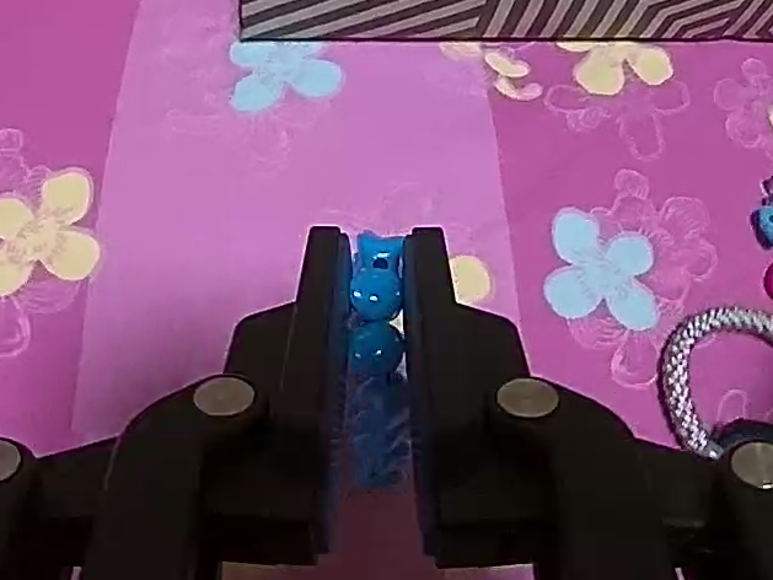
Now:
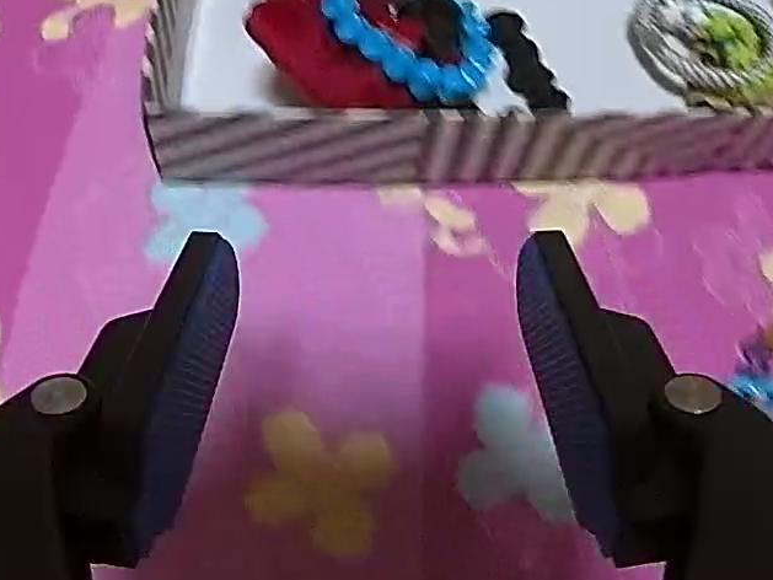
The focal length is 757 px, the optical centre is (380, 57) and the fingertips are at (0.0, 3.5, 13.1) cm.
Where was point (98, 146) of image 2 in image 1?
[168, 11]
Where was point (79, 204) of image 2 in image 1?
[158, 60]
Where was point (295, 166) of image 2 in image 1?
[372, 18]
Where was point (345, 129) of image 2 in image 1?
out of view
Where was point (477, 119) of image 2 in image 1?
out of view
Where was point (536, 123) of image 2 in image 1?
out of view
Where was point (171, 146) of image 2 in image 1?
out of view
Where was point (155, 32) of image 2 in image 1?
out of view
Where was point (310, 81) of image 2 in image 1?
out of view
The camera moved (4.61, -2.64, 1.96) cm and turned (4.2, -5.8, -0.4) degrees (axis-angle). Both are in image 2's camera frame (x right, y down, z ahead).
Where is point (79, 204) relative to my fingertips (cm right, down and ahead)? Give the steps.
Match in image 1: (158, 60)
Lens distortion: too large to triangulate
Depth by eye ≈ 21.5 cm
Right of the camera ≈ -9.2 cm
Down from the camera ≈ 4.5 cm
Offset = (right, down, depth) − fingertips = (-9.2, 4.5, 21.5) − (0.0, 3.5, 13.1) = (-9.2, 1.0, 8.4) cm
Between the fingers? no
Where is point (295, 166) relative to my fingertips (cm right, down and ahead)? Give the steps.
Match in image 1: (372, 18)
Lens distortion: small
Without the rotation = (372, 18) rotated by (-4.2, 5.8, 0.4) degrees = (449, 74)
Parallax in x = 449 − 295 = 154 px
Pixels from centre = 449 − 380 = 69 px
Depth = (focal length × move right − pixels from centre × move ahead) / parallax = (757 × 4.61 − 69 × 1.96) / 154 = (3489.77 − 135.24) / 154 = 3354.53 / 154 = 21.8 cm
Right of the camera = (x − centre x) × depth / focal length = (295 − 380) × 21.8 / 757 = -2.4 cm
Down from the camera = (y − centre y) × depth / focal length = (166 − 57) × 21.8 / 757 = 3.1 cm
Offset = (right, down, depth) − fingertips = (-2.4, 3.1, 21.8) − (0.0, 3.5, 13.1) = (-2.4, -0.4, 8.7) cm
Between the fingers? no
